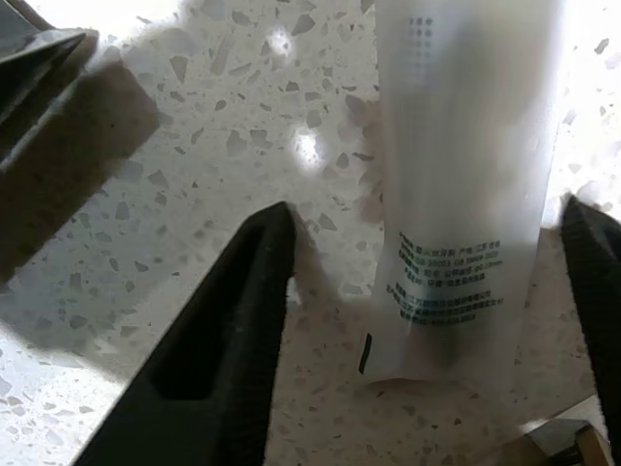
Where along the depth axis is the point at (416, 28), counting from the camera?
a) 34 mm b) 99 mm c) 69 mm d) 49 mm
b
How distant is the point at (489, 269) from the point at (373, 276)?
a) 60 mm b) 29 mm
b
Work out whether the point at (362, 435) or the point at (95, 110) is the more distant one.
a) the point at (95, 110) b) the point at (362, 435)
b
